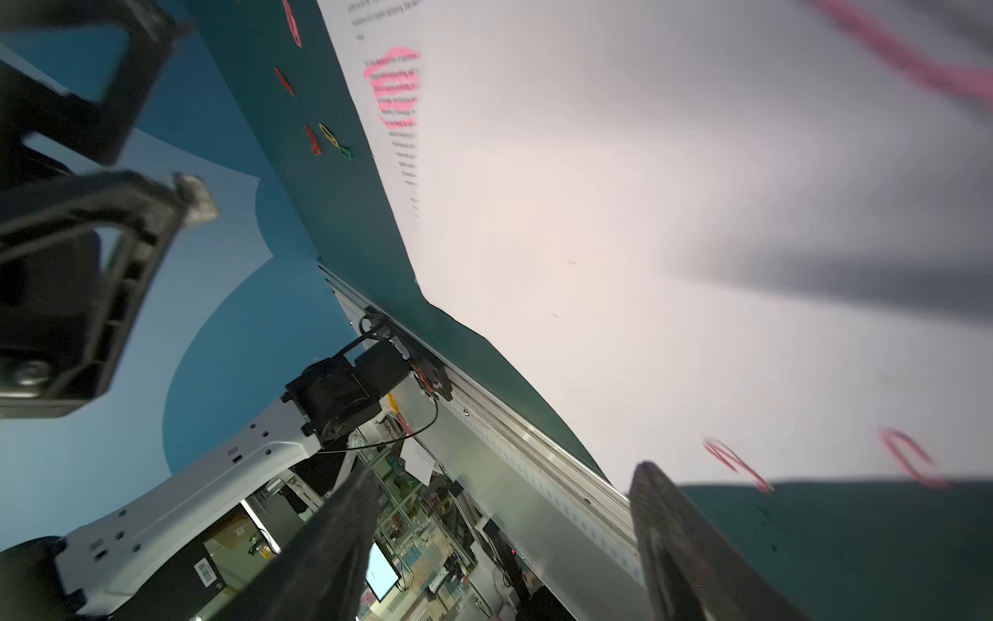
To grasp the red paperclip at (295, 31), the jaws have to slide left.
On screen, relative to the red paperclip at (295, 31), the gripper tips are lower.
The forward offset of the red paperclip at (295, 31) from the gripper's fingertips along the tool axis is 25 centimetres.
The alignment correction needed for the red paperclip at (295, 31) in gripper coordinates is 15 centimetres to the left and 13 centimetres up.
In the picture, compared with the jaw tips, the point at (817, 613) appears lower.
